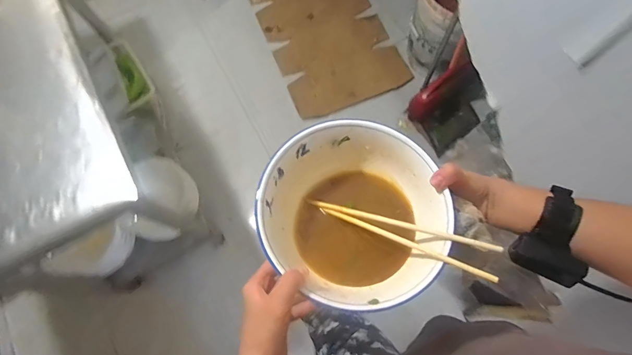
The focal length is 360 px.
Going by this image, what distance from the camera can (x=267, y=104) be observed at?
1.464 m

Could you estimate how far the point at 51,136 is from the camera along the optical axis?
0.661m

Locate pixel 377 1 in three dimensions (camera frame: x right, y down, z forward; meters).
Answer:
(0.273, -0.777, 1.604)

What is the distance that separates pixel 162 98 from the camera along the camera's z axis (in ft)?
5.167

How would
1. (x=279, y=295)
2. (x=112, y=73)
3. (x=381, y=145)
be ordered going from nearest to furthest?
(x=279, y=295) < (x=381, y=145) < (x=112, y=73)

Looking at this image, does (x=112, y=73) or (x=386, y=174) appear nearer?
(x=386, y=174)

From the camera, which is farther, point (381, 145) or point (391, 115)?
point (391, 115)

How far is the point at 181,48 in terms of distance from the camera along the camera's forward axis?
165.0 centimetres

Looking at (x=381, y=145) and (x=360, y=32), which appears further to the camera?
(x=360, y=32)

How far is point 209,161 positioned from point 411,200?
1087mm

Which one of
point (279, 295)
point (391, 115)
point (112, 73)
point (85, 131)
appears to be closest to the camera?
point (279, 295)

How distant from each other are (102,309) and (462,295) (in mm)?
1257

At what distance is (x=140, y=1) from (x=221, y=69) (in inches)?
24.11

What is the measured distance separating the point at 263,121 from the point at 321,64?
395 millimetres

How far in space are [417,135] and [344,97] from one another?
14.16 inches

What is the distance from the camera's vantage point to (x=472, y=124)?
1284 millimetres

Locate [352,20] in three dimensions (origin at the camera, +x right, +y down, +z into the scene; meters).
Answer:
(0.158, -0.686, 1.585)

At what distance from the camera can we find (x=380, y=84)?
5.141ft

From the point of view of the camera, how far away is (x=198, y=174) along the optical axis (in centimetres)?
136.1

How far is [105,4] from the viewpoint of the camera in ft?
5.708

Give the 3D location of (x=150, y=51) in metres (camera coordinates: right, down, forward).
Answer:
(-0.744, -0.568, 1.639)

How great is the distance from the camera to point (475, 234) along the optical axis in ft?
1.337

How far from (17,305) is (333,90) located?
1410 millimetres
